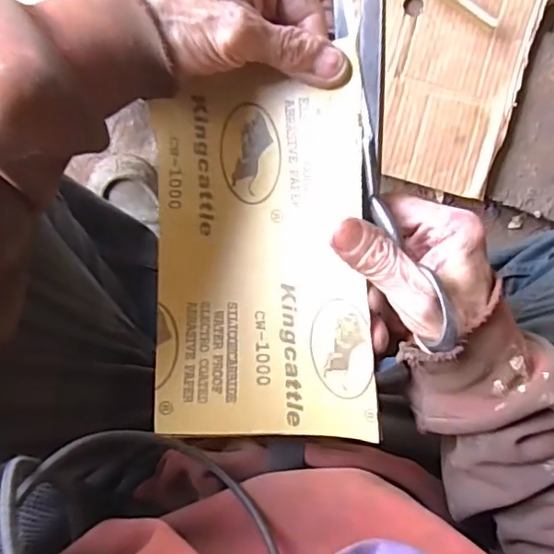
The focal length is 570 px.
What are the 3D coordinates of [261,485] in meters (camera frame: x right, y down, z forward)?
(-0.009, 0.118, 0.333)

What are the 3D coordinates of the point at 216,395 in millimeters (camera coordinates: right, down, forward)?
(-37, 71, 351)

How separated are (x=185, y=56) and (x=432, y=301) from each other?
174mm

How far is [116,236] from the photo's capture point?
491mm

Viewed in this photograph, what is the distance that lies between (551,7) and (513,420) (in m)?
0.54

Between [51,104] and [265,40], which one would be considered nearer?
[51,104]

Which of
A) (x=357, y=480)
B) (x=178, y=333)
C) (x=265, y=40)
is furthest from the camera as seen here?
(x=178, y=333)

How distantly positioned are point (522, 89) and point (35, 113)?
0.57 m

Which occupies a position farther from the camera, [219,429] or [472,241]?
[219,429]

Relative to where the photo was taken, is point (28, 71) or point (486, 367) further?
point (486, 367)

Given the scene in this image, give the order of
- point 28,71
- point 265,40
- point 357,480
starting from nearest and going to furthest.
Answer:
point 28,71 < point 265,40 < point 357,480

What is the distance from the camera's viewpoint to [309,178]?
32.5cm

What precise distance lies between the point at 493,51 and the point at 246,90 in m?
0.43

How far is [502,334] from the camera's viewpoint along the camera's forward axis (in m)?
0.30

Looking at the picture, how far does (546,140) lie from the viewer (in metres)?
0.66

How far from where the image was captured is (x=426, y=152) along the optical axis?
2.105ft

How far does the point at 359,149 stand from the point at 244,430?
0.18 meters

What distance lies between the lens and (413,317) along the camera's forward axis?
292 millimetres

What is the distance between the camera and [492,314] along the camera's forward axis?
0.960 ft

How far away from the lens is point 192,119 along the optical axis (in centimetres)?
35.1

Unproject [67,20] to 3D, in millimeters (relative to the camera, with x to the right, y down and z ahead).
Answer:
(-99, -122, 265)

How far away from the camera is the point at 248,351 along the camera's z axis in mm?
354

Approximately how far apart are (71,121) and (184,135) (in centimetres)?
9.6
